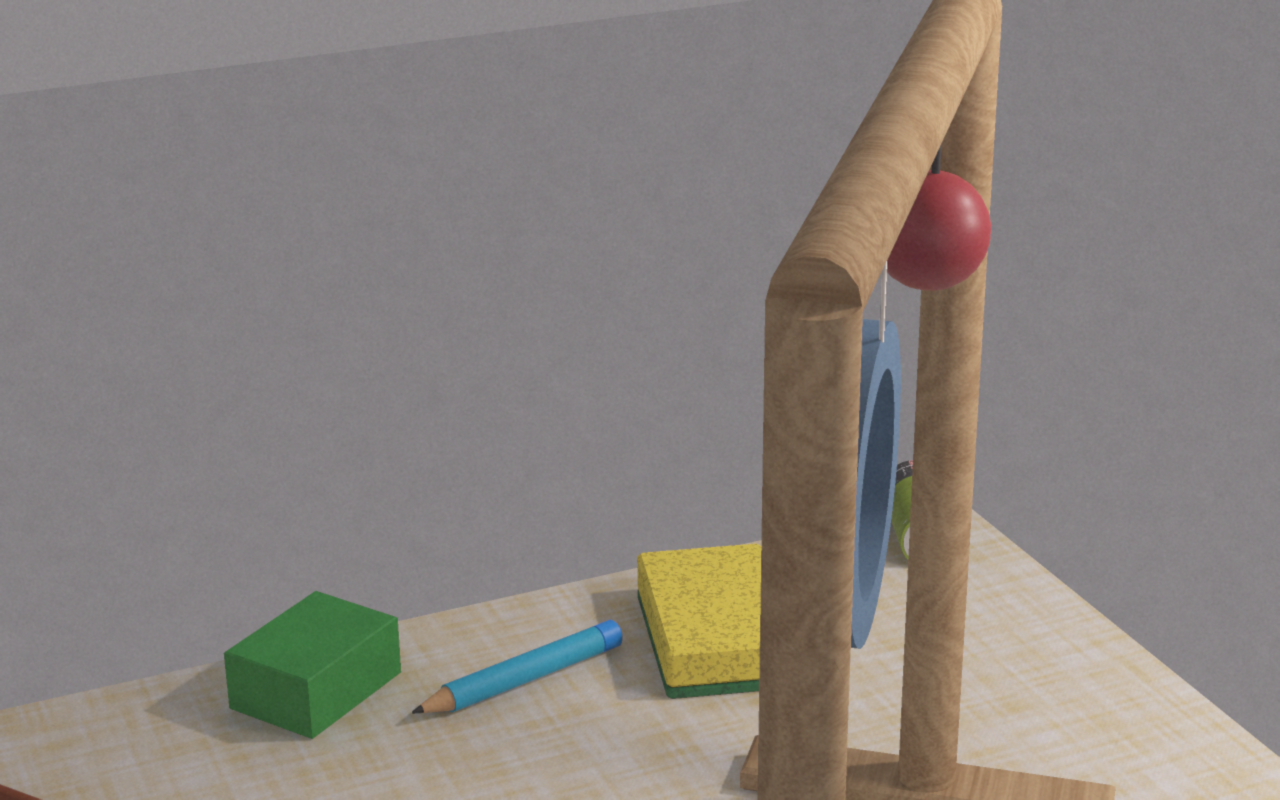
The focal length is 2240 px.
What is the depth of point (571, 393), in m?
3.624
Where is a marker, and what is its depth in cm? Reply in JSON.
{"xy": [523, 668], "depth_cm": 106.0}
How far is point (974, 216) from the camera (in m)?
0.779
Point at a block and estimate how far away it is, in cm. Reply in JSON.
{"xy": [312, 663], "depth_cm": 102.6}
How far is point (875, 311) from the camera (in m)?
3.923
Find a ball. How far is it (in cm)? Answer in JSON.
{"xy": [941, 235], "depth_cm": 77.5}
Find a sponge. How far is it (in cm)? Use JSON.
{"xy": [703, 618], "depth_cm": 107.1}
